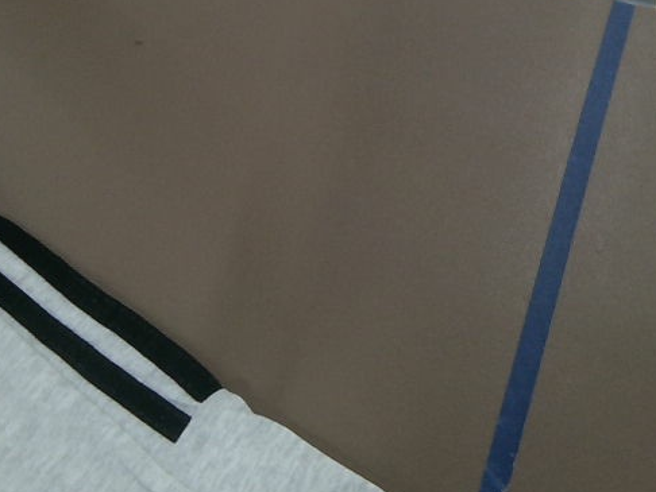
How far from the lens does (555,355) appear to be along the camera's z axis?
0.243 meters

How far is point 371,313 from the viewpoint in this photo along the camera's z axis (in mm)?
256

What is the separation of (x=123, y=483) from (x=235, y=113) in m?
0.166

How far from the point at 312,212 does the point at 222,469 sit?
112mm

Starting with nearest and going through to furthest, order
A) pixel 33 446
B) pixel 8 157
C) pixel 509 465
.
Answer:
pixel 509 465, pixel 33 446, pixel 8 157

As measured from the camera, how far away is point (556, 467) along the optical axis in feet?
0.754

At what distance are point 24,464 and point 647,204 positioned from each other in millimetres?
275

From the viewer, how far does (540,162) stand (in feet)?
0.880

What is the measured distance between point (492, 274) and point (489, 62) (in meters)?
0.101

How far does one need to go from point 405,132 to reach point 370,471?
0.145 metres

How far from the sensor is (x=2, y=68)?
314mm

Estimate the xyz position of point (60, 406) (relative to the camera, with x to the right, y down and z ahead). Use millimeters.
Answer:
(-108, 65, 256)

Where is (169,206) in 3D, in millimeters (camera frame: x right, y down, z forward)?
(-70, -17, 281)

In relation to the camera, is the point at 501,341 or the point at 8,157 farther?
the point at 8,157

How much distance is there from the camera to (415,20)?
29.7cm

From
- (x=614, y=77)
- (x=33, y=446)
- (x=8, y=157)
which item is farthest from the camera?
(x=8, y=157)

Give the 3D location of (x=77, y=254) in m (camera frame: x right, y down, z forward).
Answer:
(-0.110, 0.004, 0.279)

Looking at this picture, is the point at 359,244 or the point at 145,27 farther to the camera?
the point at 145,27

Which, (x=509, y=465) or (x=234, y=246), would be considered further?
(x=234, y=246)

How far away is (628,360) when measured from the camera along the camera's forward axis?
0.239 metres

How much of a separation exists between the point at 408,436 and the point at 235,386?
0.236 feet

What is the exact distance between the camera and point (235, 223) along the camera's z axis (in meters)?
0.275

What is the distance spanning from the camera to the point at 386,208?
27.0 cm
